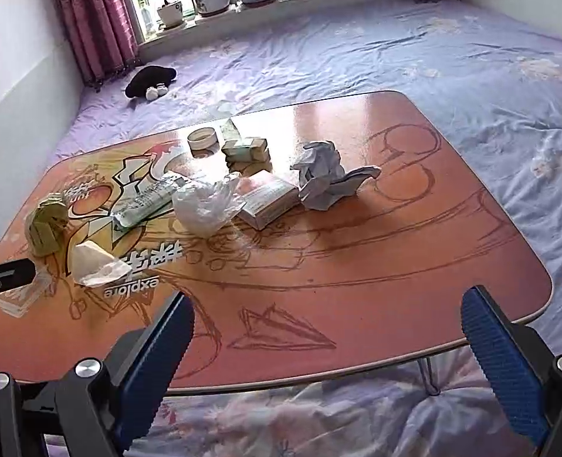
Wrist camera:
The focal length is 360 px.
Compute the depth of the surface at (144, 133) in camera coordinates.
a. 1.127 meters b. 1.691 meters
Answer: a.
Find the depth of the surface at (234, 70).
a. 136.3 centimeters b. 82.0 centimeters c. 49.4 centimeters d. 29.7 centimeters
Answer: a.
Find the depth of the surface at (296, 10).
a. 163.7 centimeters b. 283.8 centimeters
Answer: a.
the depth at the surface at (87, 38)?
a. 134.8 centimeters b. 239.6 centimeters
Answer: a.
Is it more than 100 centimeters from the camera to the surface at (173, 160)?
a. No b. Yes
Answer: a.
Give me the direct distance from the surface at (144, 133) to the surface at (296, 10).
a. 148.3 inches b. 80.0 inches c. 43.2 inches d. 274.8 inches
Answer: c.
